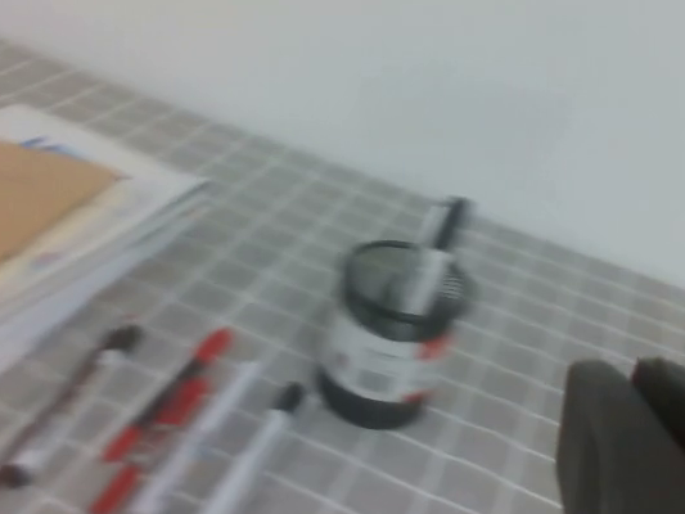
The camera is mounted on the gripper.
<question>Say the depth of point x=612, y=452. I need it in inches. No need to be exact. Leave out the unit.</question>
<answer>3</answer>
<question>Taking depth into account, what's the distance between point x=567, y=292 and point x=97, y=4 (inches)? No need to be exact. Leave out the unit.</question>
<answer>23</answer>
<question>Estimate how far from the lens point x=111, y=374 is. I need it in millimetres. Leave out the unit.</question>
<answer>520</answer>
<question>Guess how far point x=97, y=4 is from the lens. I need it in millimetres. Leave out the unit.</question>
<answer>860</answer>
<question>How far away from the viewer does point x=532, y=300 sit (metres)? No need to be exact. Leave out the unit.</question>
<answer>0.69</answer>
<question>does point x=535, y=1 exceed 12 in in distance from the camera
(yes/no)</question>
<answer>Yes.</answer>
